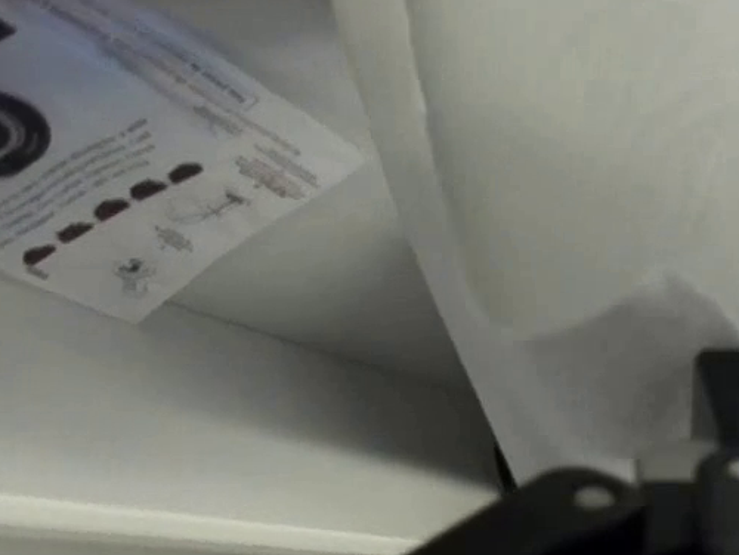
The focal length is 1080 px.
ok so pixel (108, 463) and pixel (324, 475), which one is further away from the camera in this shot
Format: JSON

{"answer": "pixel (324, 475)"}

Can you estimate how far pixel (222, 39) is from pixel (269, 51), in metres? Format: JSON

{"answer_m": 0.016}

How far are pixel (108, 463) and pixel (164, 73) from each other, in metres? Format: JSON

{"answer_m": 0.157}

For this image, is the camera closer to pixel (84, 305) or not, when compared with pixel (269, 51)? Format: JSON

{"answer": false}

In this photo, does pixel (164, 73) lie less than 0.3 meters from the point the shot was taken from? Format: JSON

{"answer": false}

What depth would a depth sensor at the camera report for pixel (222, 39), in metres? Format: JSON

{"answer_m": 0.364}

